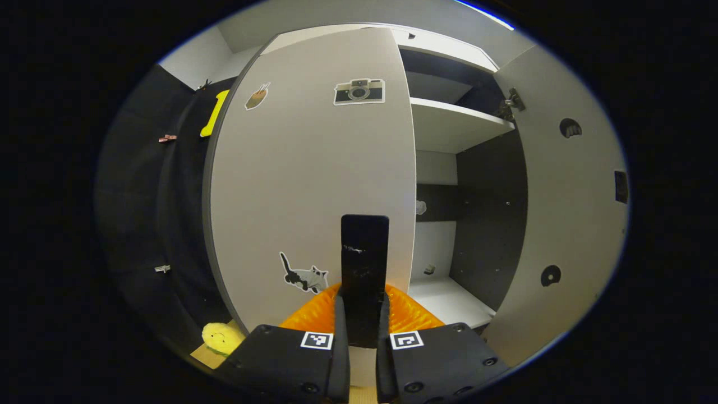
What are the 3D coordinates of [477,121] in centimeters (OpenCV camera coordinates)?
(21.0, -17.6, 25.0)

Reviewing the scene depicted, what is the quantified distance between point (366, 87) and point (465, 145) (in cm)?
36.4

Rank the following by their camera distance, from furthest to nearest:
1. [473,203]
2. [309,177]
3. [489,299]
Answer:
[473,203], [489,299], [309,177]

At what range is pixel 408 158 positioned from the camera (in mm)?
147

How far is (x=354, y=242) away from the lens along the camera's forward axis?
119mm

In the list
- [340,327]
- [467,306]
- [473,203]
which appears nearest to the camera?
[340,327]

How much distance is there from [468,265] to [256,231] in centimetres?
49.2

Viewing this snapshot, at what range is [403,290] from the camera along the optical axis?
14.6 centimetres

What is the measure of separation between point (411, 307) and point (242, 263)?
20.1 cm

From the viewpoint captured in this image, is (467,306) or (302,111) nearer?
(302,111)

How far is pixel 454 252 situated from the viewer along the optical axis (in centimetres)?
50.0

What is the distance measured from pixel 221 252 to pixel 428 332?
9.99 inches

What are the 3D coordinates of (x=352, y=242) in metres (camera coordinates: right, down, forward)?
(-0.007, 0.028, 0.119)

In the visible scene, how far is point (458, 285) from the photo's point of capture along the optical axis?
0.436 metres

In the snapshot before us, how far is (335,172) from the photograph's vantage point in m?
0.158

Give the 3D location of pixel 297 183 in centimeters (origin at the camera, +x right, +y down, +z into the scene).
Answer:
(-6.3, -2.4, 16.4)

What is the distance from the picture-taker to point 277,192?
0.169 m

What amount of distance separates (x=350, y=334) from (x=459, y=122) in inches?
15.26

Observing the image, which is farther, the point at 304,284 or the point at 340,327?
the point at 304,284

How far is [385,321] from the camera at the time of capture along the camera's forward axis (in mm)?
81

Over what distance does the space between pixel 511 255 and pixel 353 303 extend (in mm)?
321

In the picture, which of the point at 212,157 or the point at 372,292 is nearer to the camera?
the point at 372,292

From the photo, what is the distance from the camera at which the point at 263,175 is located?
17.1 centimetres
